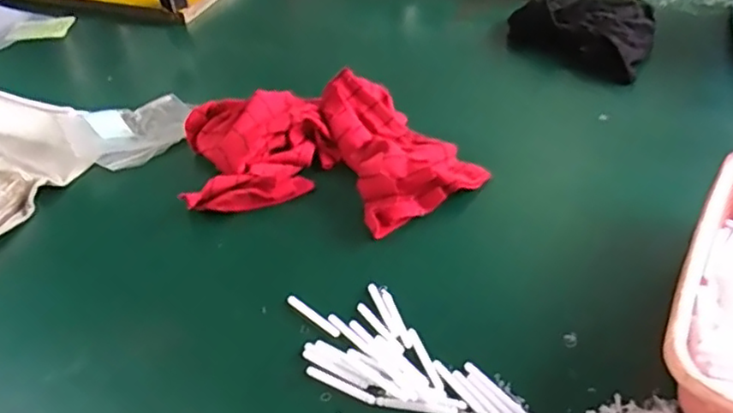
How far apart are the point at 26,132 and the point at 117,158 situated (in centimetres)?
14.7

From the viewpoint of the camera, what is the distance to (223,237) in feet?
2.03

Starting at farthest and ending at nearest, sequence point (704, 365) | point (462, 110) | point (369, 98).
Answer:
1. point (462, 110)
2. point (369, 98)
3. point (704, 365)

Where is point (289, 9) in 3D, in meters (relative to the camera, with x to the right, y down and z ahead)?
(-0.167, -0.423, 1.355)

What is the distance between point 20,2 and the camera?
1.09 meters

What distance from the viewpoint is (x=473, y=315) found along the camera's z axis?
527 mm

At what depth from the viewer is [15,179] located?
641mm

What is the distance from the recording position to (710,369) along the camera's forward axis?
41.4 cm

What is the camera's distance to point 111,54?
95.6 cm

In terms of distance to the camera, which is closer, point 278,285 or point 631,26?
point 278,285

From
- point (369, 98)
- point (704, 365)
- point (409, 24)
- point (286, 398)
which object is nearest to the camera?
point (704, 365)

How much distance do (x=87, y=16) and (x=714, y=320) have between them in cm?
96.6

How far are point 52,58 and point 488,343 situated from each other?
80.8cm

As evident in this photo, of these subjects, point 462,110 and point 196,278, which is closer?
point 196,278

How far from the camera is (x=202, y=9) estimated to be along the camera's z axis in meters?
1.01

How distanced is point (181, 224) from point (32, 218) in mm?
155

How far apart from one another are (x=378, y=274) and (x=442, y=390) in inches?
5.02

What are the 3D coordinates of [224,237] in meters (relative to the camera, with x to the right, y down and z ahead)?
(-0.140, 0.031, 0.620)

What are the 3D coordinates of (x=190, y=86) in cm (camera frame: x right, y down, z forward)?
(-26.0, -17.8, 92.9)

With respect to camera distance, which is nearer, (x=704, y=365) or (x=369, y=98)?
(x=704, y=365)

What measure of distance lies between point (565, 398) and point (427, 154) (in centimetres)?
29.3

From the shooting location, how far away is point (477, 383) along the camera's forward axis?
46.9 cm

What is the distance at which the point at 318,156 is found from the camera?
68.7 cm
